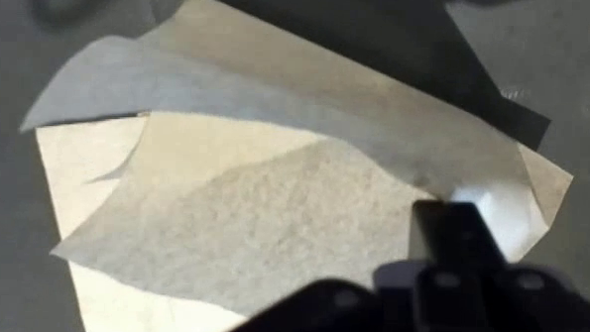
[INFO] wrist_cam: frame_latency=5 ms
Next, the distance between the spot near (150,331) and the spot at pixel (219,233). Looks like 0.088 metres.
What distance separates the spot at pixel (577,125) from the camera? The camera is 0.307 metres from the spot at pixel (577,125).
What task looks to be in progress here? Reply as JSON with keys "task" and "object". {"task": "handling or folding a thin sheet", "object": "pale paper-like sheet"}
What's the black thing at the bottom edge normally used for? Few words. gripping and moving objects
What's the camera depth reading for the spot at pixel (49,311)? Close to 0.355 metres.
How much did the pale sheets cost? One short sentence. I can't tell the price from a photo.
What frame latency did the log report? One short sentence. The log reported a frame latency of 5 ms.
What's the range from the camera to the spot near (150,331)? It's roughly 0.355 metres from the lens.
